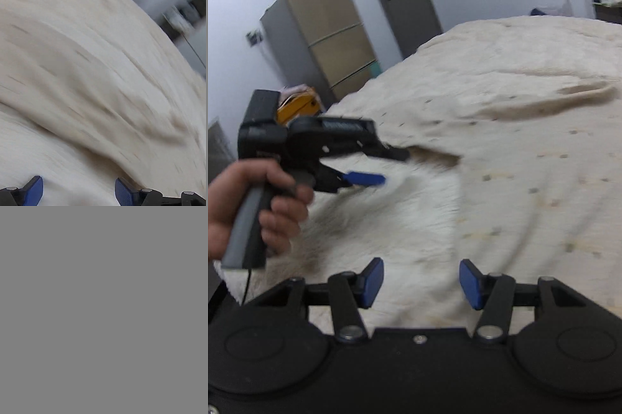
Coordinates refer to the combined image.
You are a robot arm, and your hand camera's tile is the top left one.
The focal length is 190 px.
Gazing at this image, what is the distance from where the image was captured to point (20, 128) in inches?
6.71

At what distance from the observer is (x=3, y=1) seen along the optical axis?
0.261m

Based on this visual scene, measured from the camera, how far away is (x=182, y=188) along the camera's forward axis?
1.097 feet

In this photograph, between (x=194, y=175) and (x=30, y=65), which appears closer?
(x=30, y=65)

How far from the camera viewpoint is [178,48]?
6.435 ft

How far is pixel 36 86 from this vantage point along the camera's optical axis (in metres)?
0.217

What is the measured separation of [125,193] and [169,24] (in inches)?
85.06

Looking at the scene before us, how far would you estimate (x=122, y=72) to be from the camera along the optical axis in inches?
16.66

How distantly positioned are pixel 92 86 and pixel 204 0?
7.105ft

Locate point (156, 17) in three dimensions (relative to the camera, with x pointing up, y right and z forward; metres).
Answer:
(0.967, 0.611, 1.934)

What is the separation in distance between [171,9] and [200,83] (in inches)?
40.72

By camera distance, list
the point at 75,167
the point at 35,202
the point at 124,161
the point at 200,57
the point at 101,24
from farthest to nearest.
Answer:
1. the point at 200,57
2. the point at 101,24
3. the point at 124,161
4. the point at 75,167
5. the point at 35,202

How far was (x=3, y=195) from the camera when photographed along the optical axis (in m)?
0.081

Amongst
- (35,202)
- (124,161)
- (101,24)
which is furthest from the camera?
(101,24)

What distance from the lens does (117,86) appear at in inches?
14.55

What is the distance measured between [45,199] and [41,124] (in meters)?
0.078

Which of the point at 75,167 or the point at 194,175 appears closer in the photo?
the point at 75,167

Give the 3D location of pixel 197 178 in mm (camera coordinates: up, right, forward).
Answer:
(-172, 241, 408)

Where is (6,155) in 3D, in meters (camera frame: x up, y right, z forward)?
(-0.043, -0.082, 0.144)

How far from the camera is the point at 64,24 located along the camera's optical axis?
1.170 ft

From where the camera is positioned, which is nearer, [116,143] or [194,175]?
[116,143]

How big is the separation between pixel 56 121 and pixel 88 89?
0.096 metres
